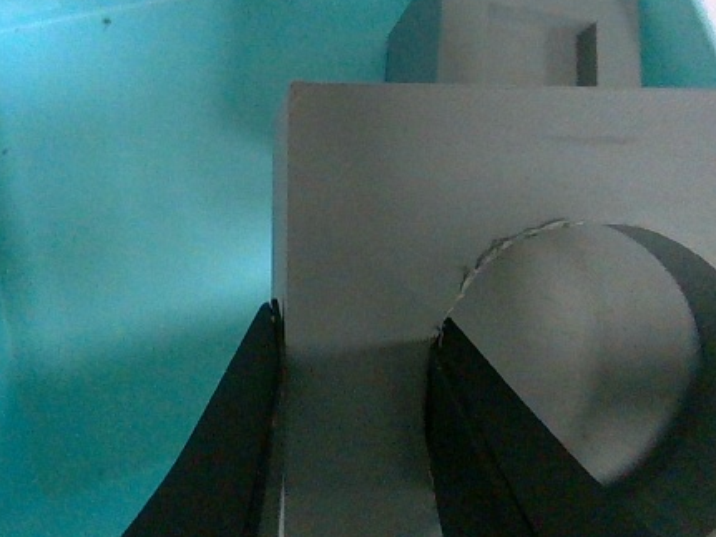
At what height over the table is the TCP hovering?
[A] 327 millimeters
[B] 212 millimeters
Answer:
[B] 212 millimeters
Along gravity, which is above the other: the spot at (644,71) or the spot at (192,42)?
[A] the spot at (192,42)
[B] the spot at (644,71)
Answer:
[B] the spot at (644,71)
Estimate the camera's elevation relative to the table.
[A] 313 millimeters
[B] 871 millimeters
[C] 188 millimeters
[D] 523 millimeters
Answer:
[A] 313 millimeters
